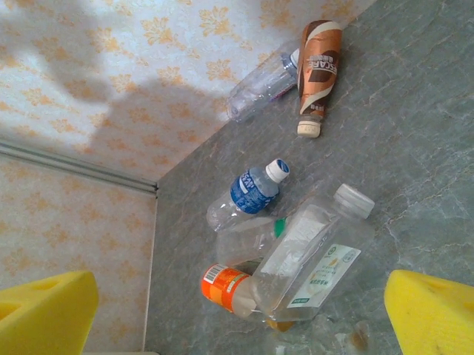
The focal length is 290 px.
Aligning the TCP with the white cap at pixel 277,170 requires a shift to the right.
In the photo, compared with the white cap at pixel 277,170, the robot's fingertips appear lower.
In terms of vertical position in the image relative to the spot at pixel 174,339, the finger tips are further up.
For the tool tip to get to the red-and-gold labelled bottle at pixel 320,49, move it 11.2 cm right, 5.4 cm up and 37.3 cm forward.
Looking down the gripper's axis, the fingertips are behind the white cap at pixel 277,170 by 31.2 cm.
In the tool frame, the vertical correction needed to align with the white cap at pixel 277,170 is 10.5 cm down.
